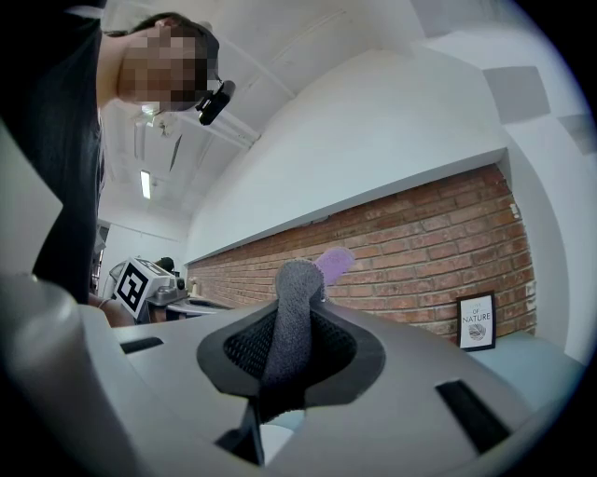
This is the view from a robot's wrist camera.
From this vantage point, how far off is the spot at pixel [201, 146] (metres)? The depth is 1.95 m.
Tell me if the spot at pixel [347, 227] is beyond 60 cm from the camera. yes
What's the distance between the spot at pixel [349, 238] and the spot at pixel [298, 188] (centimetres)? That's roughly 42 cm.
